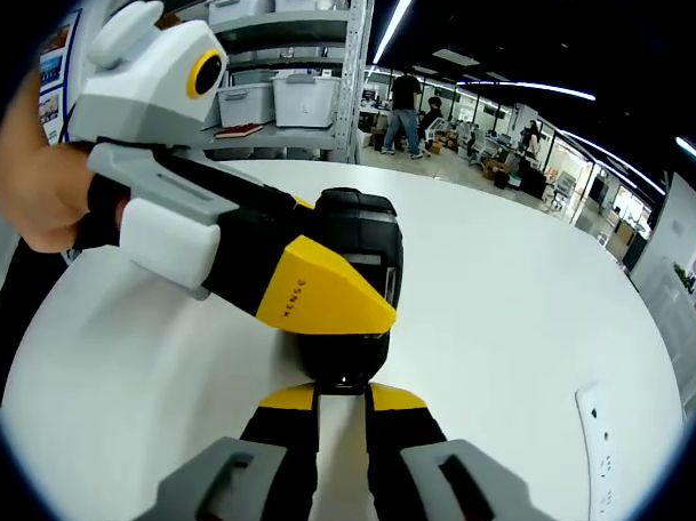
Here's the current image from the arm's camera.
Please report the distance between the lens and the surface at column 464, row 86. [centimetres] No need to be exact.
Depth: 440 cm.
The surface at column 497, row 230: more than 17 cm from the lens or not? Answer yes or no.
yes
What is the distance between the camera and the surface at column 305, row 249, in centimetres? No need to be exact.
7 cm.
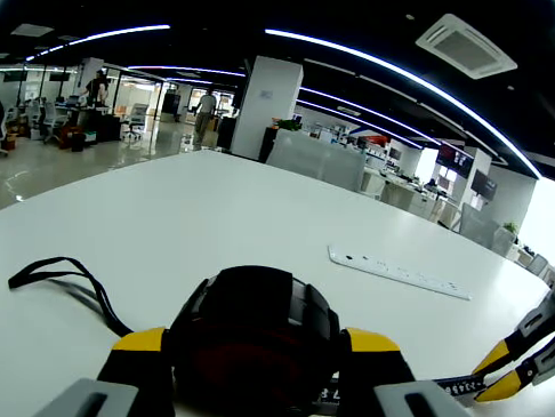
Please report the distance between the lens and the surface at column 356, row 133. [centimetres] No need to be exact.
Depth: 555 cm.
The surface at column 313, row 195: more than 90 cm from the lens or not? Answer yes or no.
no
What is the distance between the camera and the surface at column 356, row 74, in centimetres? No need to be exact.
456 cm.
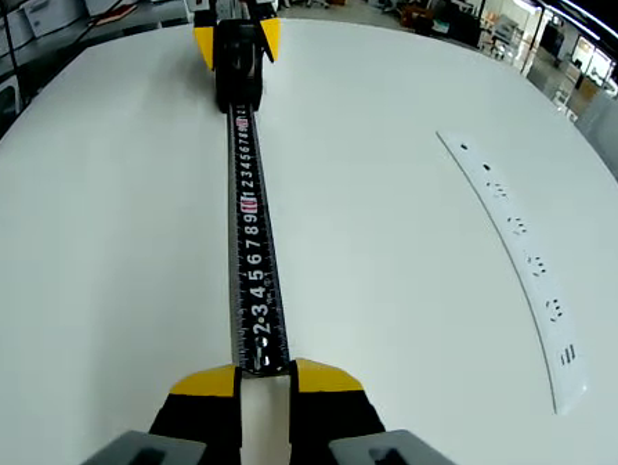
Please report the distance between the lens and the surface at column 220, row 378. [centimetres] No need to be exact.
Depth: 9 cm.
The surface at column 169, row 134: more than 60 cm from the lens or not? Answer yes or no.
no
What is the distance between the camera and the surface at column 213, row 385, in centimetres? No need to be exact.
8 cm.
